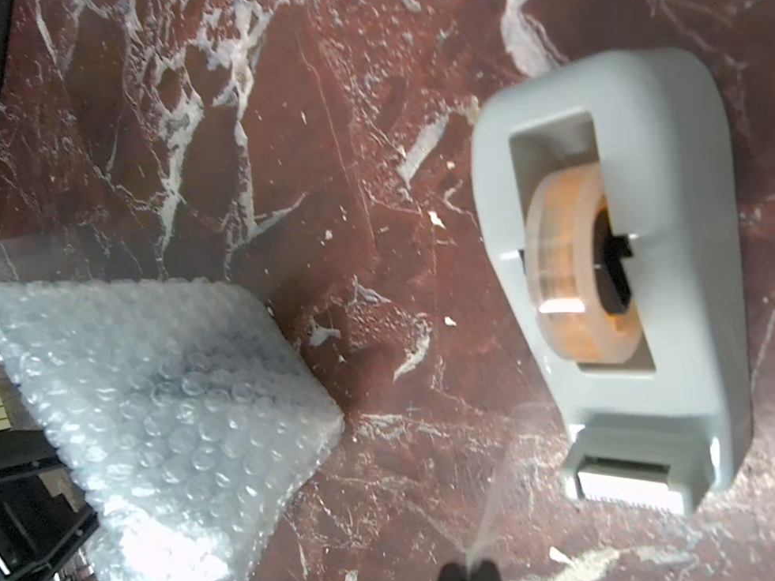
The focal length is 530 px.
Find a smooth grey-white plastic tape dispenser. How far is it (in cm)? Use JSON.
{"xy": [601, 146], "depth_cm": 12.8}
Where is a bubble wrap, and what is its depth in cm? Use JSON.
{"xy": [186, 413], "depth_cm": 21.1}
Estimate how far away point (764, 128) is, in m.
0.145
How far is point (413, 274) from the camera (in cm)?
23.0
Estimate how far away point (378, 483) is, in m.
0.278
